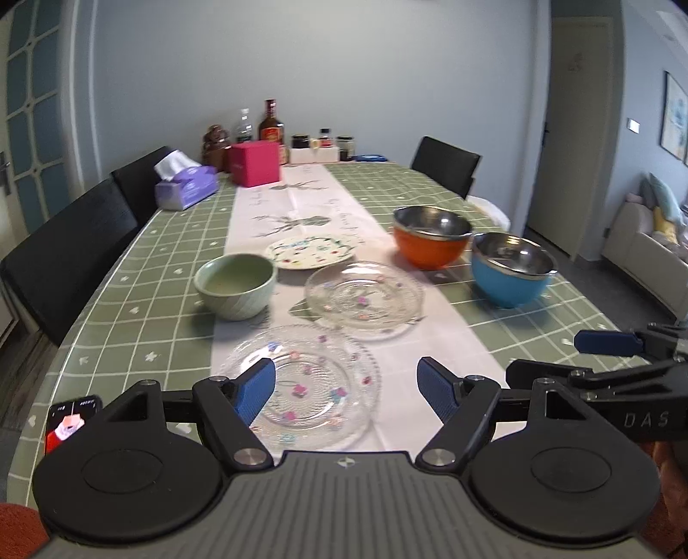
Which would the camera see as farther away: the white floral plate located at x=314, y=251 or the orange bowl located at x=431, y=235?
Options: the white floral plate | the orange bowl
the white floral plate
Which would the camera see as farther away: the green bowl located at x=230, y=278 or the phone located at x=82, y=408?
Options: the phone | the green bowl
the green bowl
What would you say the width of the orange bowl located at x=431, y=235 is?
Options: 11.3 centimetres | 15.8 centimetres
11.3 centimetres
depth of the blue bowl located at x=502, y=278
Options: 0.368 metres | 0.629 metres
0.368 metres
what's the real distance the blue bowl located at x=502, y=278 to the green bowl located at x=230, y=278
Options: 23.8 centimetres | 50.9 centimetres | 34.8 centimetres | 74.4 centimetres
34.8 centimetres
